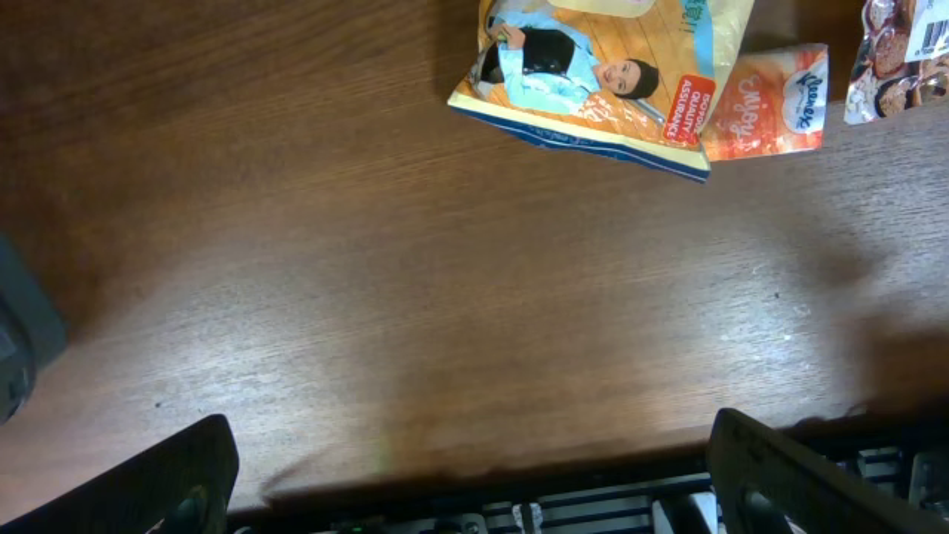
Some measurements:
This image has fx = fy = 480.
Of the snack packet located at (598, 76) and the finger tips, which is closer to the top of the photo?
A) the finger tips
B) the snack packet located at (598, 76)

B) the snack packet located at (598, 76)

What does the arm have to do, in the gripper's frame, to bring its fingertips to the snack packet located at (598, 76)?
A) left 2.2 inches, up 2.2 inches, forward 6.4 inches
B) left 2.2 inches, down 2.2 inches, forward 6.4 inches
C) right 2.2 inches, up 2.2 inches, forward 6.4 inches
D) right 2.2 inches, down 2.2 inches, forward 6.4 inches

C) right 2.2 inches, up 2.2 inches, forward 6.4 inches

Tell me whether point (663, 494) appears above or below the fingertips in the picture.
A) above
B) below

B) below

